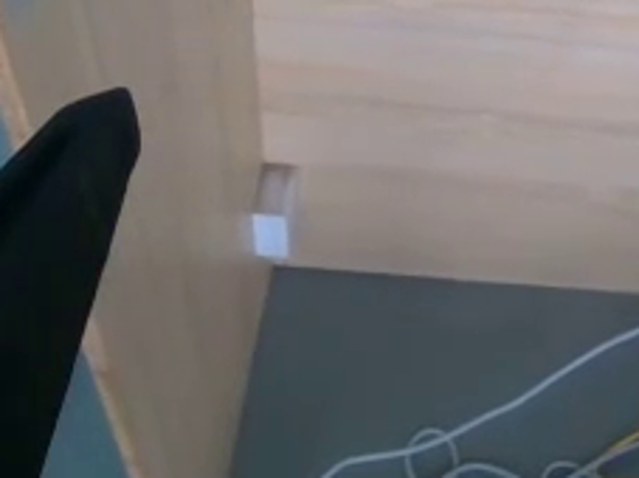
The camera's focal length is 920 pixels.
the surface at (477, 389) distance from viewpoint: 1.229 m
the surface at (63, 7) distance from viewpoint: 0.486 m
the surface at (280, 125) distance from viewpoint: 1.124 m
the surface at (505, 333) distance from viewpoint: 1.274 m
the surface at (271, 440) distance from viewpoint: 1.201 m
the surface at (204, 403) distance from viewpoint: 0.974 m
